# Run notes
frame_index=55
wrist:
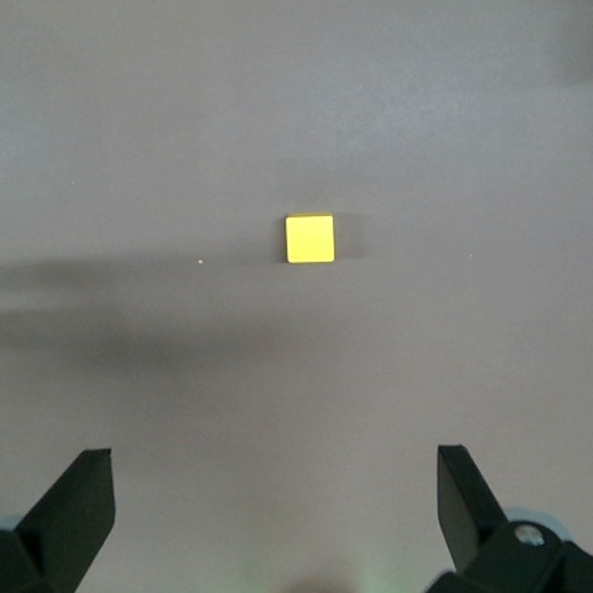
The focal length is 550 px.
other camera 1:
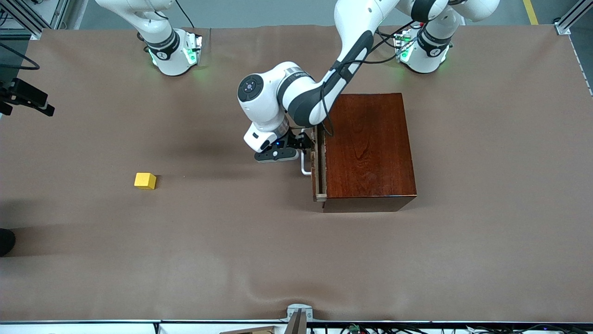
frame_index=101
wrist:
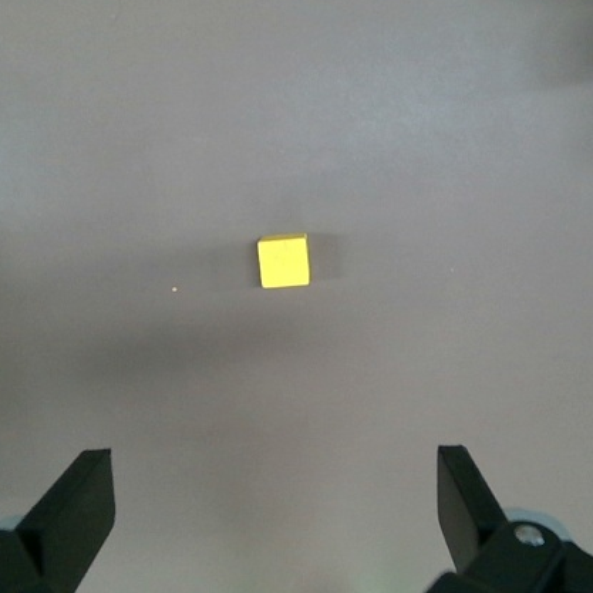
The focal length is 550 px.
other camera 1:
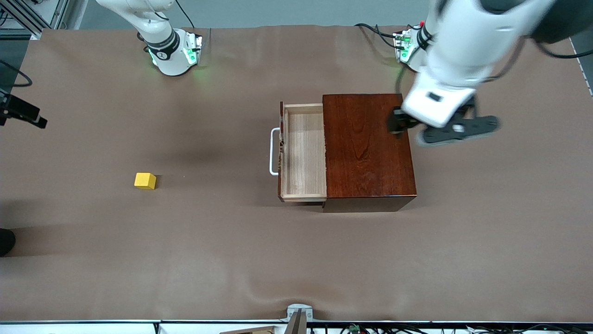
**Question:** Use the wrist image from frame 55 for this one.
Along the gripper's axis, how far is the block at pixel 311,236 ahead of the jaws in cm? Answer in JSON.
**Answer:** {"estimate_cm": 42.5}

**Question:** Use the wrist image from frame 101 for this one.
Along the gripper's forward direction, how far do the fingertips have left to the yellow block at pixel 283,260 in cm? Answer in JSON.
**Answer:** {"estimate_cm": 40.3}

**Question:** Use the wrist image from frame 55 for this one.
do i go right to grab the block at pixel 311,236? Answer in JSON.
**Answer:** {"estimate": true}

